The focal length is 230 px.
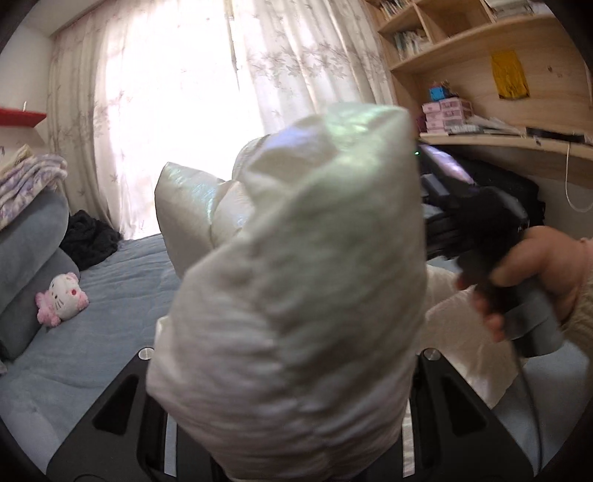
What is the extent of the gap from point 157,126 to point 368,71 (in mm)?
1774

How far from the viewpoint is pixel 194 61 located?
129.1cm

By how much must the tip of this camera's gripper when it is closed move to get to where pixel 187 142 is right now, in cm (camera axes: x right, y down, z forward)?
(-77.9, -75.6, 136.2)

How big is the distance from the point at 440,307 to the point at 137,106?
2.094 m

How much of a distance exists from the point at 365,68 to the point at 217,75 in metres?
1.228

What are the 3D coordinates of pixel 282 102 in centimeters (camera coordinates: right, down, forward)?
(-6.8, -104.3, 153.7)

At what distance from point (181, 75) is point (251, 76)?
569 mm

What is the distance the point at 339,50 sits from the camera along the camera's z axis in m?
1.424

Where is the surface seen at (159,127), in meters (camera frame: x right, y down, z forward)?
(-1.013, -0.854, 1.400)

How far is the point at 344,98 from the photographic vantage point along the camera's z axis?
1569 millimetres

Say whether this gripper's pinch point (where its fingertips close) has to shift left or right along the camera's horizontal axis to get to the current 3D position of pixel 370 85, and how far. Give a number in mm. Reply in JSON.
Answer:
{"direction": "right", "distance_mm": 666}

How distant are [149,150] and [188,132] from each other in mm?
345

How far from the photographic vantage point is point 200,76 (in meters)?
1.348

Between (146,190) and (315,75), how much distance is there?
5.147 ft

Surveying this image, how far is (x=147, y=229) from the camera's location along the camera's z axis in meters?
1.445

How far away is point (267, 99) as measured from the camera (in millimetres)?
1513

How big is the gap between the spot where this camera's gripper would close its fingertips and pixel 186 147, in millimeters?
1738

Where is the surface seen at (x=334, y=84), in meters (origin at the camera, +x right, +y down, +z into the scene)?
(0.344, -1.234, 1.524)

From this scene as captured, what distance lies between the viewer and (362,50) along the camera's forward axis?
1.427m

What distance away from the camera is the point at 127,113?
1.289m

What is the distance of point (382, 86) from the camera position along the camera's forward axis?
1.547 m
